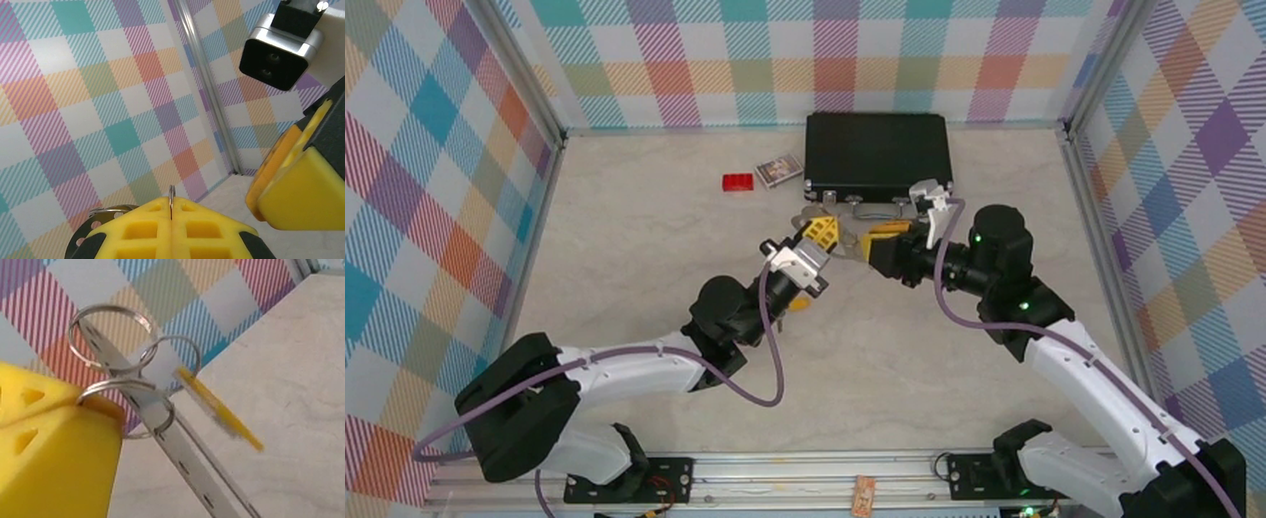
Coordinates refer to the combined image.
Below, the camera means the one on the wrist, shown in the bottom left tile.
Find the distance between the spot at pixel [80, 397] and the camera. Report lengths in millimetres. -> approx. 112 mm
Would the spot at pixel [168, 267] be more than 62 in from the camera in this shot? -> no
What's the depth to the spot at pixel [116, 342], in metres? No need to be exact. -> approx. 0.80 m
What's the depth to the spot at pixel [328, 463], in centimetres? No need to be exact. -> approx. 50 cm
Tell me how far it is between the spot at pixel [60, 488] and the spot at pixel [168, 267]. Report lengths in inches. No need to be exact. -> approx. 29 in
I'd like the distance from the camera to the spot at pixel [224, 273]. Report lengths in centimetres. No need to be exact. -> approx. 86 cm
